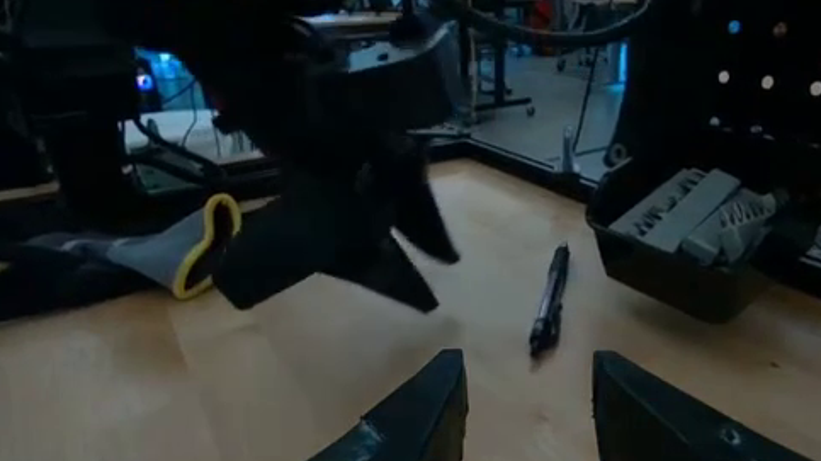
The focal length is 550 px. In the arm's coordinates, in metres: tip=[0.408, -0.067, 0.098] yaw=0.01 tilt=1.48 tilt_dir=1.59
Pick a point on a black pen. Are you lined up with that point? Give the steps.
Black pen: at (548, 320)
Where the gripper would land if it went straight down: below the image
Offset right in the image ≈ 0.026 m
Offset up in the image ≈ 0.183 m
Image right, in the arm's axes = (cos(yaw), sin(yaw)) = (cos(0.01), sin(0.01)) = (1.000, 0.010)
Image up, in the arm's axes = (-sin(yaw), cos(yaw)) = (-0.010, 1.000)
Move = offset right × image right + offset up × image up = 0.026 × (1.000, 0.010) + 0.183 × (-0.010, 1.000) = (0.024, 0.183) m
New position = tip + move = (0.408, -0.067) + (0.024, 0.183) = (0.432, 0.116) m
Length of the move = √(0.024² + 0.183²) = 0.185 m
Lined up (within 0.02 m)? 0.185 ≥ 0.02, so no
